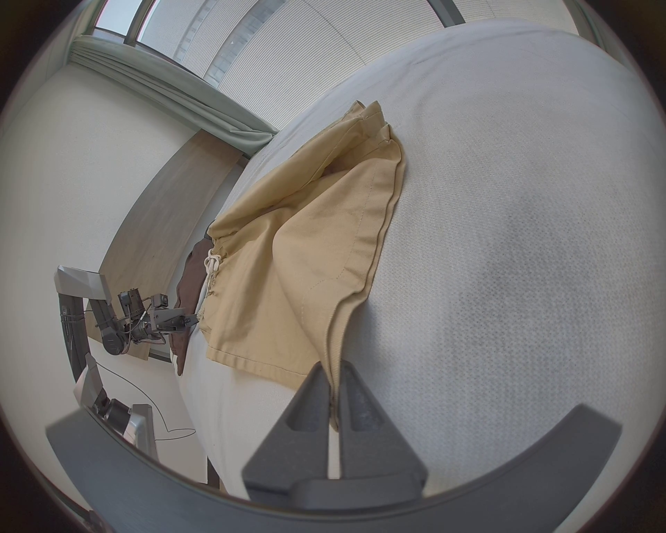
Say which is nearer to the lens: the point at <259, 234> or the point at <395, 163>. Answer: The point at <395, 163> is the nearer one.
The point at <365, 171> — depth? Answer: That's 131 mm.
How far away from the viewer does the point at <182, 353> sit? Answer: Looks like 384 mm.
Measure the point at <365, 171> to the point at <353, 188>, straight line. Answer: Straight line: 17 mm.
